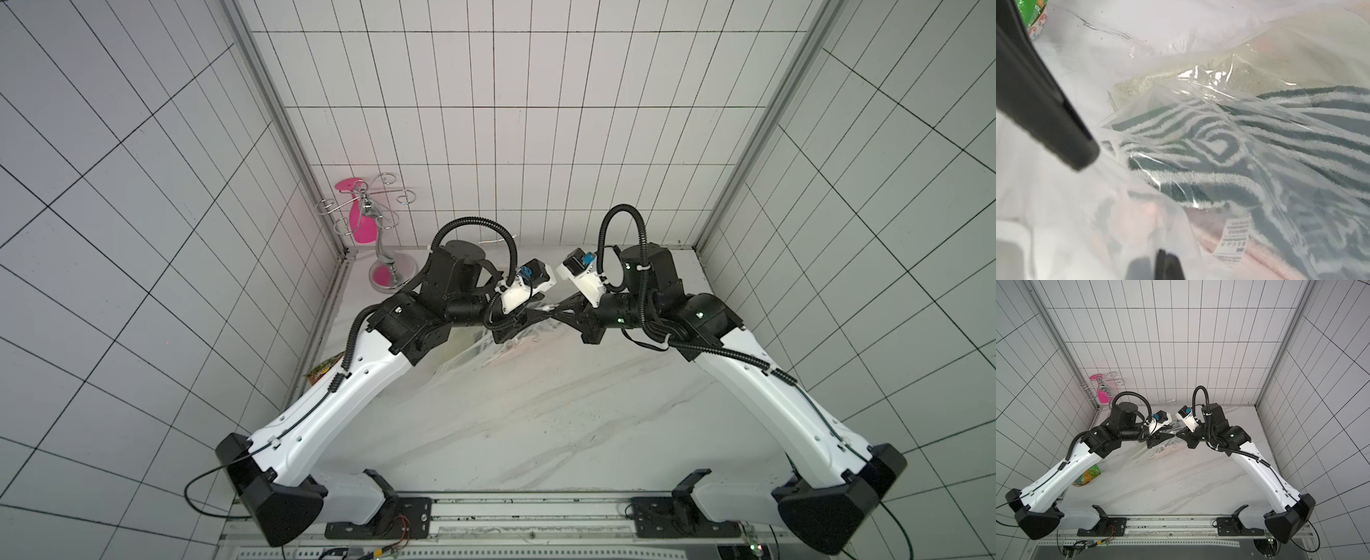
[request] How far does the camera sit from the striped towel near [1287, 145] in centimeters?
[reply] around 45cm
[request] Tell me how far into the scene pixel [1255, 268] sits, measured from the camera. Give it in centimeters.
[reply] around 40cm
[request] Tell me the distance from the viewpoint to pixel [1076, 30]. Give it in centimeters.
[reply] around 56cm
